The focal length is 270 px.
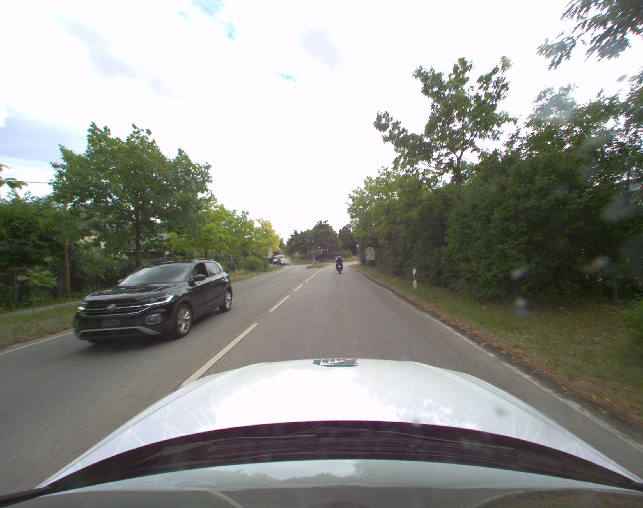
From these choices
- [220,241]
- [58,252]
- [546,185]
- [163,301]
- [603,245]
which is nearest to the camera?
[163,301]

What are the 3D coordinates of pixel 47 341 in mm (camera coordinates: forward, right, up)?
(5879, -5706, -1805)

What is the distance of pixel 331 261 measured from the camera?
60380 millimetres

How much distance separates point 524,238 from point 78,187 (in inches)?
562

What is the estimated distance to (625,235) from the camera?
6.15 metres

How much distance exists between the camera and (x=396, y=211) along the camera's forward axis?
1162cm

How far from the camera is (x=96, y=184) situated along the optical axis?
33.2 ft

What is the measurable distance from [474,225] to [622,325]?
4.39 metres

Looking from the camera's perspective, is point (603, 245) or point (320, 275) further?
point (320, 275)

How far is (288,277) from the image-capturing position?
21.5 m

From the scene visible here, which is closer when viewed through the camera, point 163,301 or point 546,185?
point 163,301

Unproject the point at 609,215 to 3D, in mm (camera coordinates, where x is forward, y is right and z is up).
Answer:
(6672, 7350, 960)

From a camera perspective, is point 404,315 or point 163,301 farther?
point 404,315

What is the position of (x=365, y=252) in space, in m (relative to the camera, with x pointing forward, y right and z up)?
(32.48, 5.36, 0.21)

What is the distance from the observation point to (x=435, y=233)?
11.8 meters

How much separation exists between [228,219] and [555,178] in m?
19.9

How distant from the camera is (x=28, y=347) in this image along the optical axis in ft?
18.2

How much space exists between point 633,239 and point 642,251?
0.52m

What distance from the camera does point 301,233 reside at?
69.2m

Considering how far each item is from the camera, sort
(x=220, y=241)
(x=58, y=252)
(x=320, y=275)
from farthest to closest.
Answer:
1. (x=320, y=275)
2. (x=220, y=241)
3. (x=58, y=252)

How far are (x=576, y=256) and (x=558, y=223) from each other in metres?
1.14

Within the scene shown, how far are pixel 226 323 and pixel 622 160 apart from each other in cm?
1054

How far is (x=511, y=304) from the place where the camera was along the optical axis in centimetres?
737
